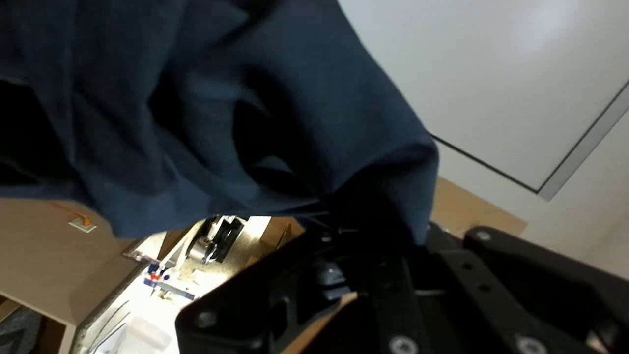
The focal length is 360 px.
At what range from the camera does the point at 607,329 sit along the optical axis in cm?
8.9

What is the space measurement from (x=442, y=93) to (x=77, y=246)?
1881 mm

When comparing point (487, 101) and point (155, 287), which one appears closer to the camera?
point (487, 101)

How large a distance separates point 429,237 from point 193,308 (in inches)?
3.05

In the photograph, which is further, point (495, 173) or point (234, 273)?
point (234, 273)

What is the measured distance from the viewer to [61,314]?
59.82 inches

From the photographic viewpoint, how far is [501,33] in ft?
4.19

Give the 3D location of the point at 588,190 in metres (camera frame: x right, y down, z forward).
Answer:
(1.067, 0.050, 1.418)

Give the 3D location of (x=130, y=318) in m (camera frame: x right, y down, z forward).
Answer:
(-1.058, 0.801, 2.055)

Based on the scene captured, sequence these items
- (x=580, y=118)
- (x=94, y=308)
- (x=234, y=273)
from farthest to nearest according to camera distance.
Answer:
(x=234, y=273)
(x=94, y=308)
(x=580, y=118)

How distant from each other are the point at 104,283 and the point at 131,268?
0.16 meters

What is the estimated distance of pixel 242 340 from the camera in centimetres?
8.8

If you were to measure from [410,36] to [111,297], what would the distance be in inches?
68.07

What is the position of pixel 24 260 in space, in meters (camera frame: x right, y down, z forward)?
(-1.336, 0.380, 1.649)

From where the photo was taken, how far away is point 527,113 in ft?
4.43

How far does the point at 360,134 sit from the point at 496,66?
1.41 m

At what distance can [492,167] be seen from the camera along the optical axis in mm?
1435

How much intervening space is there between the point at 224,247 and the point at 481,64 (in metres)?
3.24

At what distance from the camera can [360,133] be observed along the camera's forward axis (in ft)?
0.40

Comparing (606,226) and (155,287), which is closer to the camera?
(606,226)

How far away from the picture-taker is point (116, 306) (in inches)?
67.69

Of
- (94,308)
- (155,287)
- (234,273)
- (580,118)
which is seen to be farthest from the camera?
(234,273)

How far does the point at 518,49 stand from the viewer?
128.6 centimetres
